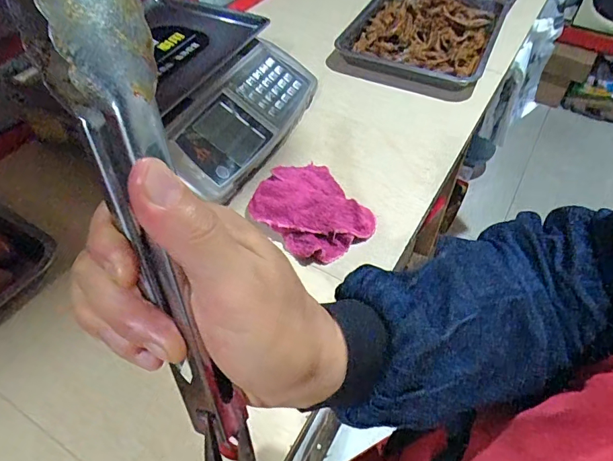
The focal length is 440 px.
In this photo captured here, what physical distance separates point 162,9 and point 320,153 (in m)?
0.374

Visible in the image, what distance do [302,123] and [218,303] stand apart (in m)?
0.586

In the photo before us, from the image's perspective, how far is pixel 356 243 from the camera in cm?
57.6

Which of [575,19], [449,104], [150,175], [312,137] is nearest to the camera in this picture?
[150,175]

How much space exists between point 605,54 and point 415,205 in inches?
88.43

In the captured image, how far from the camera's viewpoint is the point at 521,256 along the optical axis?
11.42 inches

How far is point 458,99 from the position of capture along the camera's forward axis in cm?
80.2

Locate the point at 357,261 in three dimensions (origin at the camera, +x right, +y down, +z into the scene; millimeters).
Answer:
(65, 39, 566)

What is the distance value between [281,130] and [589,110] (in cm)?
234.5

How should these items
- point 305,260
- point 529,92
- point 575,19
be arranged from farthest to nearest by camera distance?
point 575,19 > point 529,92 > point 305,260

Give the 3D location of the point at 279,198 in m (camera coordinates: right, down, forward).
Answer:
(-0.036, -0.042, 0.574)

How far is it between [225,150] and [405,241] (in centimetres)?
27.7

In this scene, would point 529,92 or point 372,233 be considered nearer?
point 372,233

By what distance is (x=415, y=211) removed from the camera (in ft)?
2.047

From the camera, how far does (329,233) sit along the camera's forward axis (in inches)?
22.50

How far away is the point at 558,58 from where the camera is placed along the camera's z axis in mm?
2041

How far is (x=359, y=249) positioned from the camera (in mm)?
572

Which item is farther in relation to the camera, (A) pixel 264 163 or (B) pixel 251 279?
(A) pixel 264 163

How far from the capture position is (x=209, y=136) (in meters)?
0.609

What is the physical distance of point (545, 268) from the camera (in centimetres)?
28.2

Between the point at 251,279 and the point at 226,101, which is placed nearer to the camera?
the point at 251,279

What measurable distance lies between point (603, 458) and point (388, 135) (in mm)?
574

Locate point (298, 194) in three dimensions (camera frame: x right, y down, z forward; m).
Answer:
(-0.011, -0.048, 0.580)
